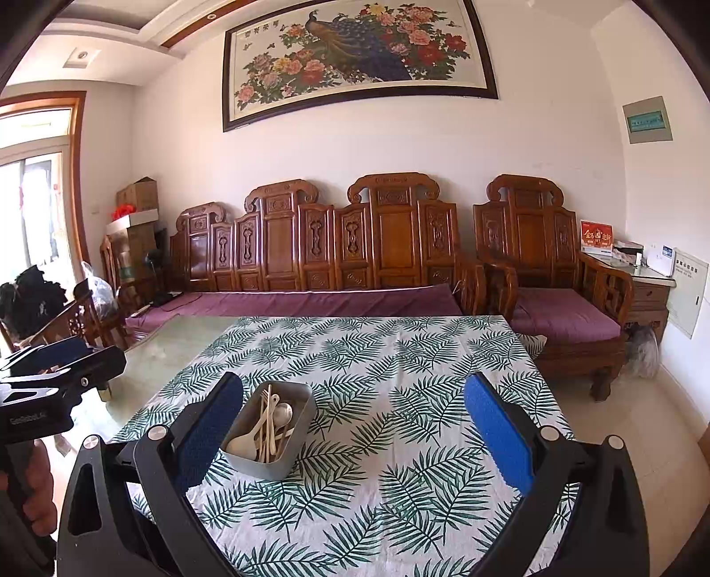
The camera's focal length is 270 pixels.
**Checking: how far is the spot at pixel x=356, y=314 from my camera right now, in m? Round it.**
1.21 m

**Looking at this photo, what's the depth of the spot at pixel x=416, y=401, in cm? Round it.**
52 cm

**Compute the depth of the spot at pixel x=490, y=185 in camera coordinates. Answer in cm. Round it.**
131 cm

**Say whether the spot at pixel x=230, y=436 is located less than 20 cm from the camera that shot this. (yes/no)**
no

